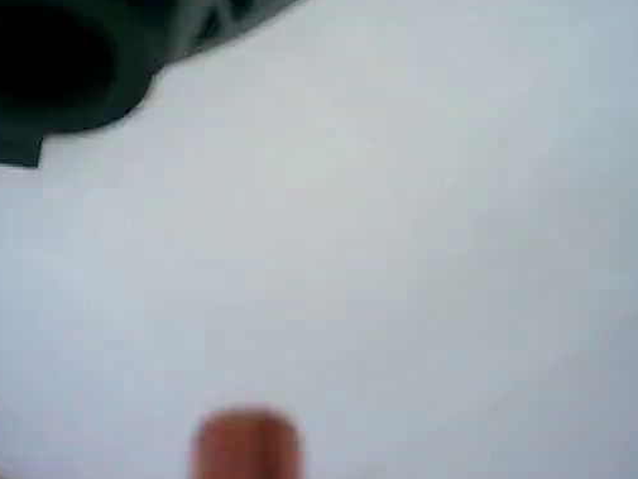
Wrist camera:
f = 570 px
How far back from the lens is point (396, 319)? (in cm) 19.1
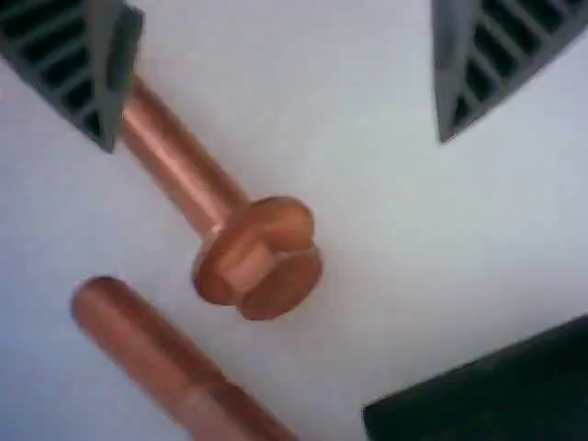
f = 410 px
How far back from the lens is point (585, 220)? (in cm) 19.8
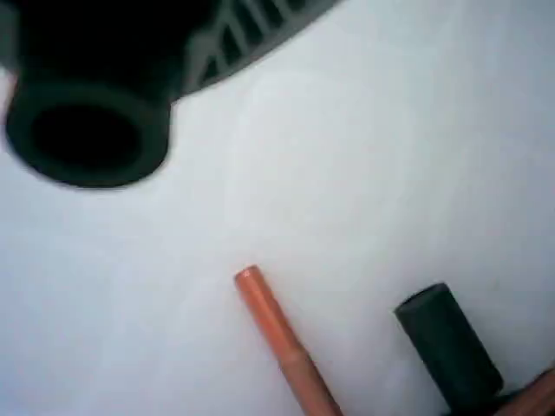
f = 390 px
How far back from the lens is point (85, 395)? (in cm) 26.1
